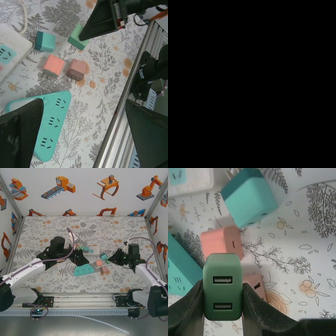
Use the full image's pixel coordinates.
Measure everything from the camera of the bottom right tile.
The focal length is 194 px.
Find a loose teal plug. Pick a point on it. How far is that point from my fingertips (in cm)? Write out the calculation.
Where the fingertips would meet: pixel (224, 286), depth ≈ 14.9 cm
Loose teal plug: pixel (252, 197), depth ≈ 17.3 cm
Forward = object depth − fingertip depth = 17.3 − 14.9 = 2.4 cm
Right of the fingertips ≈ 2.5 cm
Down from the fingertips ≈ -7.6 cm
Straight-line distance = √(forward² + right² + down²) = √(2.4² + 2.5² + (-7.6)²) = 8.4 cm
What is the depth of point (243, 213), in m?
0.184
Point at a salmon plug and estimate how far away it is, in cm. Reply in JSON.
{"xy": [221, 242], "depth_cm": 21.2}
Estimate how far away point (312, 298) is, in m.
0.185
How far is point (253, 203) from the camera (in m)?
0.174
